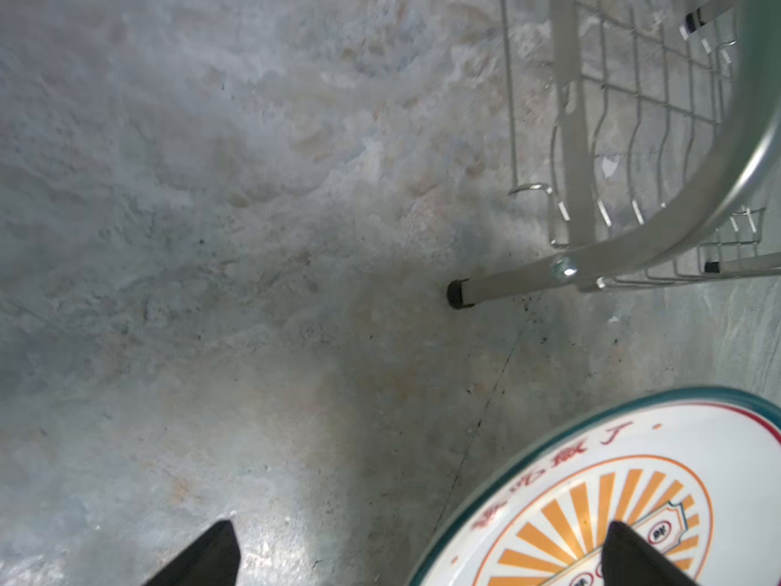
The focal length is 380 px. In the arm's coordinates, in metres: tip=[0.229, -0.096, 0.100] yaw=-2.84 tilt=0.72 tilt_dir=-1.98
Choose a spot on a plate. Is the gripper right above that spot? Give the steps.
Plate: pixel (695, 465)
Where the gripper would land: (314, 450)
Error right in the picture ~ 0.132 m
Error up in the picture ~ -0.002 m
Picture right, in the arm's axes = (cos(yaw), sin(yaw)) = (cos(-2.84), sin(-2.84)) = (-0.955, -0.297)
Picture up, in the arm's axes = (-sin(yaw), cos(yaw)) = (0.297, -0.955)
Move = error right * picture right + error up * picture up = 0.132 * (-0.955, -0.297) + (-0.002) * (0.297, -0.955) = (-0.127, -0.037) m
New position = tip + move = (0.229, -0.096) + (-0.127, -0.037) = (0.102, -0.133) m
Distance to move = sqrt((-0.127)**2 + (-0.037)**2) = 0.132 m
Lined up (within 0.02 m)? 0.132 >= 0.02, so no
